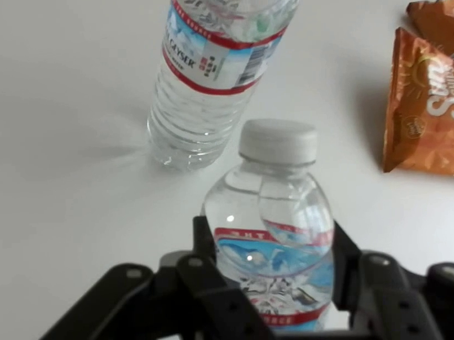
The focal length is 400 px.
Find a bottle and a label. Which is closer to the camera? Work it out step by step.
Bottle: pixel (265, 206), depth ≈ 15.2 cm
Label: pixel (218, 64), depth ≈ 20.7 cm
Comparison: 15.2 < 20.7
Closer: bottle
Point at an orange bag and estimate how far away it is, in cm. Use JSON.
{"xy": [449, 133], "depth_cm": 34.8}
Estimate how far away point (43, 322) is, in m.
0.253
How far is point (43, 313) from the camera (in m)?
0.255
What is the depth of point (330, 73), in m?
0.398
